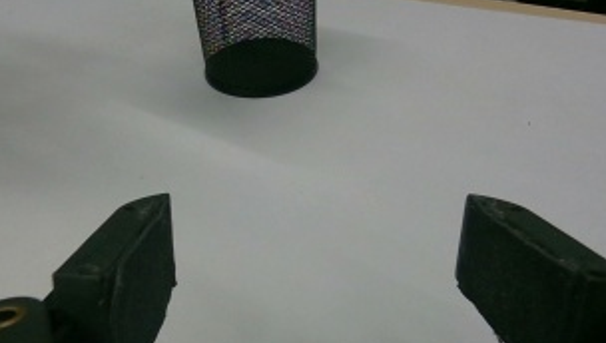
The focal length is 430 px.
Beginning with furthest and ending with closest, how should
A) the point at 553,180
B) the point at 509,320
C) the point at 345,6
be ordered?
the point at 345,6
the point at 553,180
the point at 509,320

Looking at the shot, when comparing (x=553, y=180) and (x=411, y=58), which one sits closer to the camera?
(x=553, y=180)

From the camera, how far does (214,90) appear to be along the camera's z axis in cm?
30.6

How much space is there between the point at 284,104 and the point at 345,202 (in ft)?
0.32

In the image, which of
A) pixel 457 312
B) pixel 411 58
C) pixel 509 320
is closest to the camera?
pixel 509 320

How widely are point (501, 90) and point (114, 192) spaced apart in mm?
250

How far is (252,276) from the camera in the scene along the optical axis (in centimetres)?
18.6

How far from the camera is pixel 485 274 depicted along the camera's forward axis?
0.09 meters

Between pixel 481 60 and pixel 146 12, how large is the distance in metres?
0.31

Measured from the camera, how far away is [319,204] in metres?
0.22

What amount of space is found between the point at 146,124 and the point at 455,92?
0.669ft

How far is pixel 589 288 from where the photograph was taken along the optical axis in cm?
6.7

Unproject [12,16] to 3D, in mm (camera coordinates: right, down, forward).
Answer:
(-291, -155, 425)

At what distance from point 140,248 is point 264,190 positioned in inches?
5.99

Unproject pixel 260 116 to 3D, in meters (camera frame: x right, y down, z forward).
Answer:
(-0.028, -0.035, 0.280)

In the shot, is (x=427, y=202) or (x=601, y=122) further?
(x=601, y=122)

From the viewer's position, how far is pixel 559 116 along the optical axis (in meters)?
0.27

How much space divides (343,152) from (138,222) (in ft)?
0.59

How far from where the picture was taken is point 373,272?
0.19m

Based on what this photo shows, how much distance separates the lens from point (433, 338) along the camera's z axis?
0.16 meters

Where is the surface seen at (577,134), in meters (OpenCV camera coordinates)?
(0.157, -0.021, 0.258)

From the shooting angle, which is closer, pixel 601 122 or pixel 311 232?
pixel 311 232

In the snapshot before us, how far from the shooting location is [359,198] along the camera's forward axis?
0.22m
